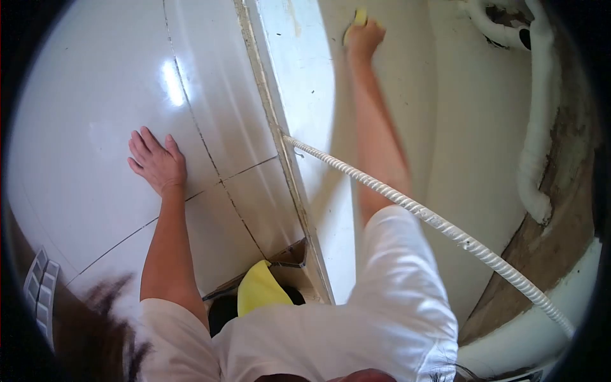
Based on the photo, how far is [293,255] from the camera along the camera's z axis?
632mm

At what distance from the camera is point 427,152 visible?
67.4 centimetres

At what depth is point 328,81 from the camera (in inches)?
12.81

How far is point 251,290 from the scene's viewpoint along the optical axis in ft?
1.503

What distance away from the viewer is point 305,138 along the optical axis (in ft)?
1.168

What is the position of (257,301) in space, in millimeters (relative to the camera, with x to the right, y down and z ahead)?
(-128, 278, 434)

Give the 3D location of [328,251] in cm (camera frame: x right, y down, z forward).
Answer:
(6.0, 17.2, 55.9)

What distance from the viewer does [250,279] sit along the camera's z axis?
1.584 feet

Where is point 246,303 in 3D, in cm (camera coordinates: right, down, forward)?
(-16.1, 28.8, 43.5)

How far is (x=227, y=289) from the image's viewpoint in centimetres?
53.4

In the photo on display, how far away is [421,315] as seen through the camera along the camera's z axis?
132mm

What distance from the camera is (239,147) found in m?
0.399
